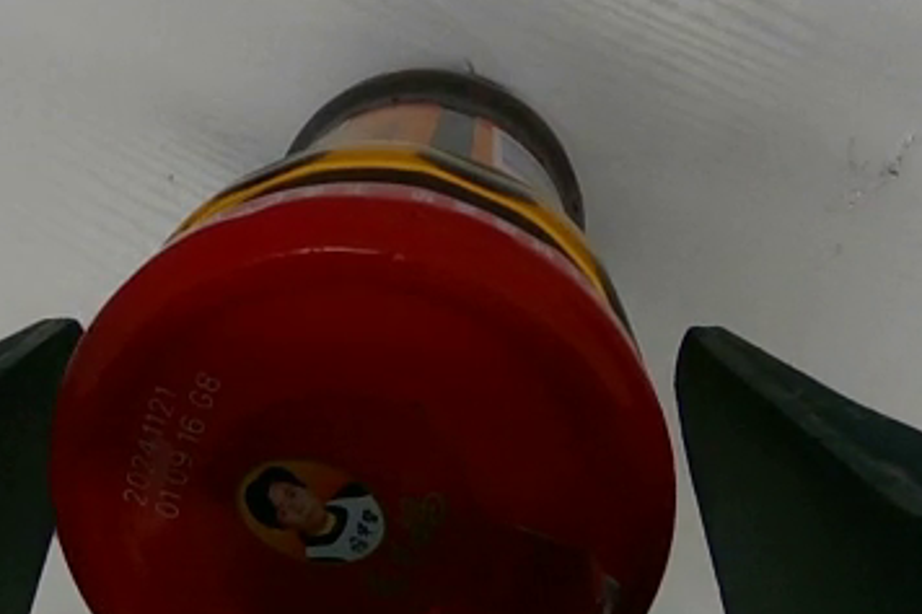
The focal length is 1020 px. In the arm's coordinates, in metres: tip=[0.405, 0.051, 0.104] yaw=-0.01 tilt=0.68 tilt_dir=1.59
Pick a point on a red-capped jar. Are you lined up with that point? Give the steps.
Red-capped jar: pixel (366, 498)
Going straight down, the gripper lands at: (381, 344)
Offset right in the picture: about 0.001 m
Offset up in the picture: about -0.001 m
Picture right, in the arm's axes = (cos(yaw), sin(yaw)) = (cos(-0.01), sin(-0.01)) = (1.000, -0.010)
Picture up, in the arm's axes = (-sin(yaw), cos(yaw)) = (0.010, 1.000)
Move = offset right * picture right + offset up * picture up = 0.001 * (1.000, -0.010) + (-0.001) * (0.010, 1.000) = (0.001, -0.001) m
Target = tip + move = (0.405, 0.051) + (0.001, -0.001) = (0.406, 0.050) m
Distance to move = sqrt(0.001^2 + (-0.001)^2) = 0.001 m
Lined up (within 0.02 m)? 0.001 < 0.02, so yes
